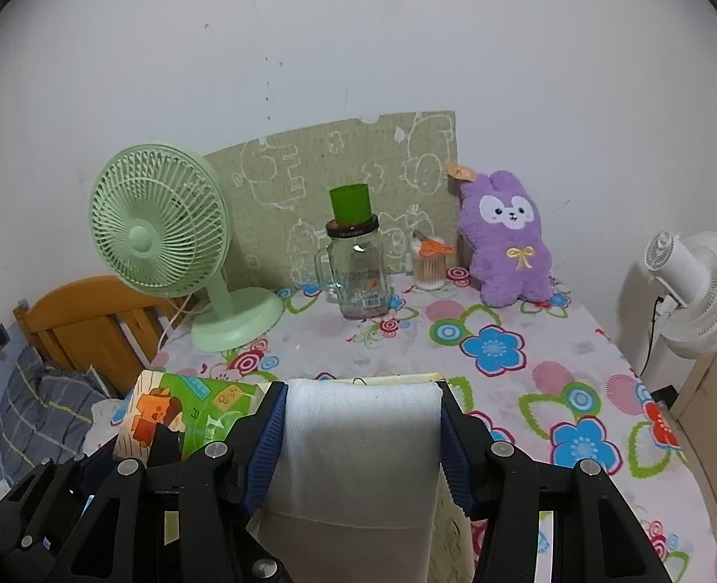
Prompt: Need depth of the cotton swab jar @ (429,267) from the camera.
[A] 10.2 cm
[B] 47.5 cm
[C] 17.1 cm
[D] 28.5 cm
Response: B

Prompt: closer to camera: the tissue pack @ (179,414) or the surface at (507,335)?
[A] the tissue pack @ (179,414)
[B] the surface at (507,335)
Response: A

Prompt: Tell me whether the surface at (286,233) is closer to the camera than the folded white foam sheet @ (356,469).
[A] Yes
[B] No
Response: B

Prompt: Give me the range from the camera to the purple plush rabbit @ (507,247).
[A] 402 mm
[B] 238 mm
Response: A

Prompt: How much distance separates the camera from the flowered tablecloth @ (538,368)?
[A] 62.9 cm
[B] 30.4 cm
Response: B

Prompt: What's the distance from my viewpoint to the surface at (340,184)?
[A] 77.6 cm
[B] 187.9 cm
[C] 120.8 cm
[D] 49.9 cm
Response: D

